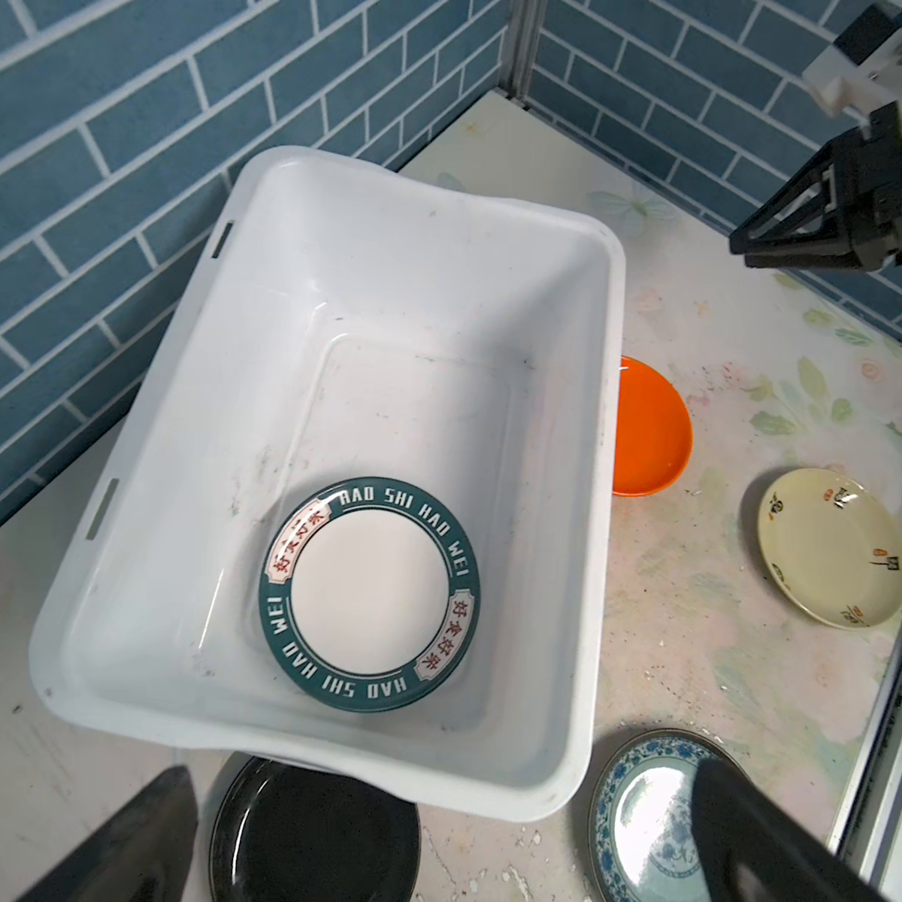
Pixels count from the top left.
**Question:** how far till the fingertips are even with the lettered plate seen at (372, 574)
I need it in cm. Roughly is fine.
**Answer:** 30 centimetres

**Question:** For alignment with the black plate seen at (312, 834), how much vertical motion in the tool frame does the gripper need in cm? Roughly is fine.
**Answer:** down by 29 centimetres

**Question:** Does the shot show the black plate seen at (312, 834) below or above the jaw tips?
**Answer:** below

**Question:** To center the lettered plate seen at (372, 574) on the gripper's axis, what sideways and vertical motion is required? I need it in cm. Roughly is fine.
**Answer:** left by 5 centimetres, then down by 17 centimetres

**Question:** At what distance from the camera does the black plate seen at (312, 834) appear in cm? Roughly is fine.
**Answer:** 38 centimetres

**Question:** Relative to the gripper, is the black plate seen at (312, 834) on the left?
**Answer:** yes

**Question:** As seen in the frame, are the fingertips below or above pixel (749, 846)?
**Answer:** above

